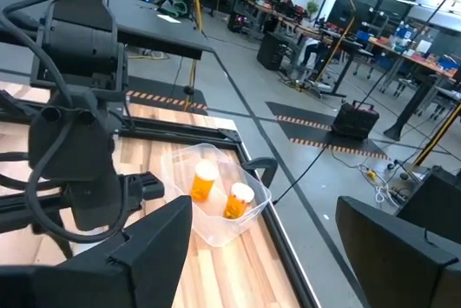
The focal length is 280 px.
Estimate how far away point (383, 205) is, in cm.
243.3
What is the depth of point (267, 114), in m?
3.373
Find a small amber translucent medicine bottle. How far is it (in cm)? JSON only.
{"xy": [241, 194], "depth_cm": 53.3}
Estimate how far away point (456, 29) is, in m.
4.534
